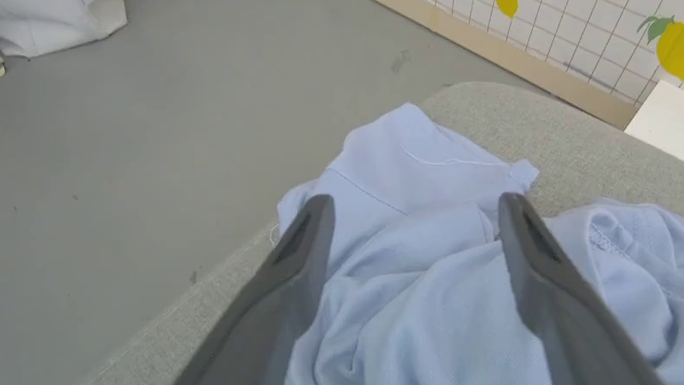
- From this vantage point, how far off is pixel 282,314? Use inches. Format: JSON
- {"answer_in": 3.1}
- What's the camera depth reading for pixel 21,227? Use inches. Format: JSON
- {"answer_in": 29.8}
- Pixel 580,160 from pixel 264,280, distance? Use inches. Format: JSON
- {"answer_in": 11.6}
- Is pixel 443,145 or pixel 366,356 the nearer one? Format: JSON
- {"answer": "pixel 366,356"}
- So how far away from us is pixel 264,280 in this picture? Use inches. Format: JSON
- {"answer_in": 3.4}
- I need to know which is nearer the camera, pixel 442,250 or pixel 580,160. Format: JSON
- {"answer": "pixel 442,250"}
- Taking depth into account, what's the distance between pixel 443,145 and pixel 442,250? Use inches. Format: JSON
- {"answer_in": 4.5}
